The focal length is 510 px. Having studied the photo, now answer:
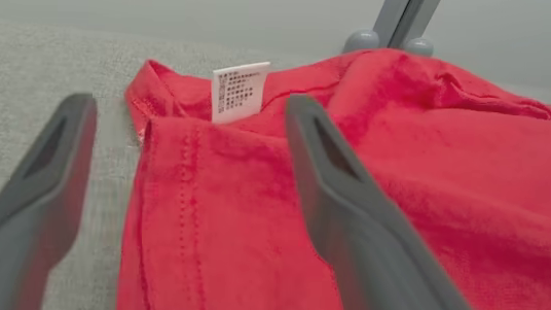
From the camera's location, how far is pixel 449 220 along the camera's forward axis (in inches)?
6.91

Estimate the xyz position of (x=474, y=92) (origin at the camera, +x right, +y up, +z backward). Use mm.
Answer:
(102, 33, -274)

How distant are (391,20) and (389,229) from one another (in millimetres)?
588

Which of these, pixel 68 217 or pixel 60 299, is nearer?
pixel 68 217

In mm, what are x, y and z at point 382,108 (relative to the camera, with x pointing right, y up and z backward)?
(52, 23, -257)

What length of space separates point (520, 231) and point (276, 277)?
0.080 m

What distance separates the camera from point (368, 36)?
2.062ft

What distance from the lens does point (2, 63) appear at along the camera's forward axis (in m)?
0.250

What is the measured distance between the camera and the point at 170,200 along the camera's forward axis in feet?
0.521

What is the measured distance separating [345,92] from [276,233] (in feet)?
0.309

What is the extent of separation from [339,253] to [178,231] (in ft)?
0.276

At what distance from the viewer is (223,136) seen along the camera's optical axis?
0.549 feet

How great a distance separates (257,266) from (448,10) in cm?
55.2

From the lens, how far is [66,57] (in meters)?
0.268

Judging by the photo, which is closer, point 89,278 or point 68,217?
point 68,217

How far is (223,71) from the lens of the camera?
20.5 cm

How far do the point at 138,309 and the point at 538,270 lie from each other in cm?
12.8

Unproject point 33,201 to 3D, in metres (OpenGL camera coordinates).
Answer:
(-0.037, -0.007, -0.074)

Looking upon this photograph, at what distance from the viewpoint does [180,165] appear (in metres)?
0.163

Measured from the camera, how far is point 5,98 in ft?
0.746
